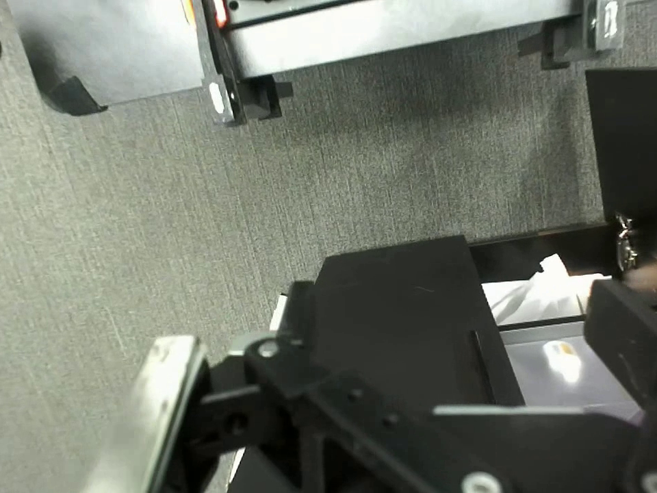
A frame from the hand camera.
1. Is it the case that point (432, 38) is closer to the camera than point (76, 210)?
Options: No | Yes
Yes
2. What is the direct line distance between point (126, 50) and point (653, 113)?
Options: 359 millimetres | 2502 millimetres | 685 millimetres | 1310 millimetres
685 millimetres
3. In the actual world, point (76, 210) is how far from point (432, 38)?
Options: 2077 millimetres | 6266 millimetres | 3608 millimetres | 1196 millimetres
1196 millimetres
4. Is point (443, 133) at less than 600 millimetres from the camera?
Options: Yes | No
No
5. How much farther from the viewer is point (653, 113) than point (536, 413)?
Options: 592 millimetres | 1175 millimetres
592 millimetres
